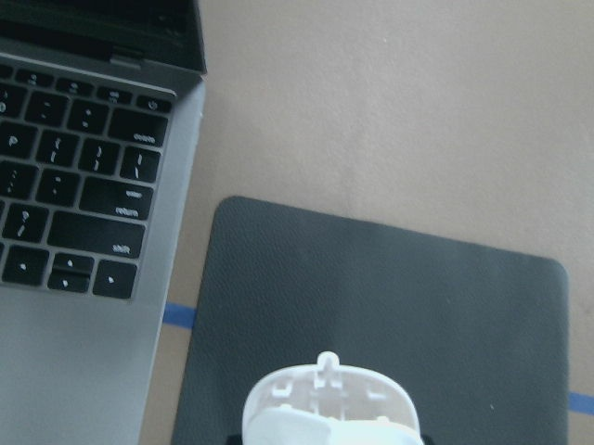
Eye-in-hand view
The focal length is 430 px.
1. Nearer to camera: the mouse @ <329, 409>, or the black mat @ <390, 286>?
the mouse
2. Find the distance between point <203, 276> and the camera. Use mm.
213mm
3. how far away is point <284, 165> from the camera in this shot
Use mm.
232mm
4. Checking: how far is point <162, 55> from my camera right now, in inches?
8.5in
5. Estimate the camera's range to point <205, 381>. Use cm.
20.3cm
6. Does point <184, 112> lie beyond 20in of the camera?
no
